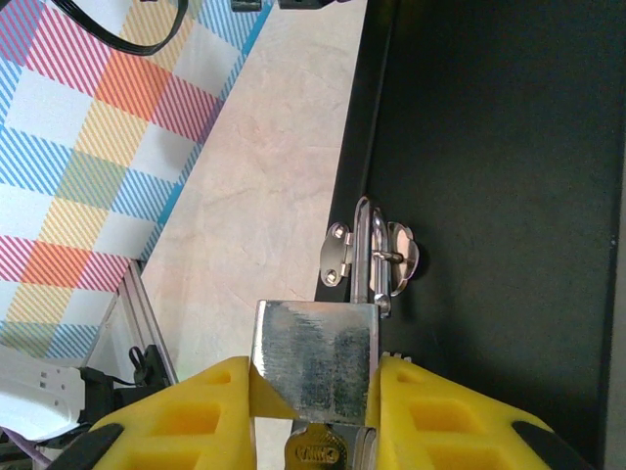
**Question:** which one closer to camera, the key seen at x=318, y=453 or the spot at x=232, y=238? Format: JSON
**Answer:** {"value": "key seen at x=318, y=453"}

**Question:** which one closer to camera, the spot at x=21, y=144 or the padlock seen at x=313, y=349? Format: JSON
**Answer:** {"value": "padlock seen at x=313, y=349"}

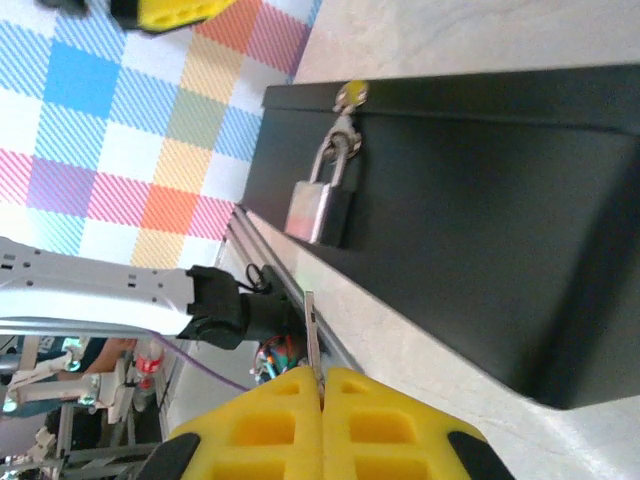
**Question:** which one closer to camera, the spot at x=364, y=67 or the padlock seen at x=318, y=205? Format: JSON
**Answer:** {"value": "padlock seen at x=318, y=205"}

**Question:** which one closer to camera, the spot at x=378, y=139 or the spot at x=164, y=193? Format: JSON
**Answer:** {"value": "spot at x=378, y=139"}

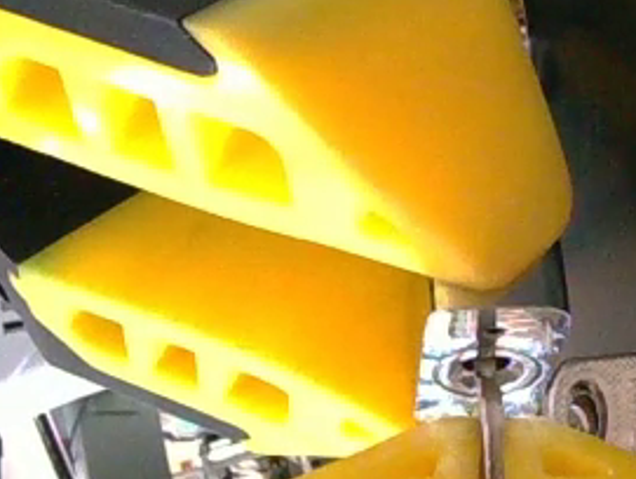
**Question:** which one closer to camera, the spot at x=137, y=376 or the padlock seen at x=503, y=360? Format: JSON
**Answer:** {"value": "padlock seen at x=503, y=360"}

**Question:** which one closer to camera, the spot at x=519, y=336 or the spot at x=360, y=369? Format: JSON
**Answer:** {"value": "spot at x=519, y=336"}

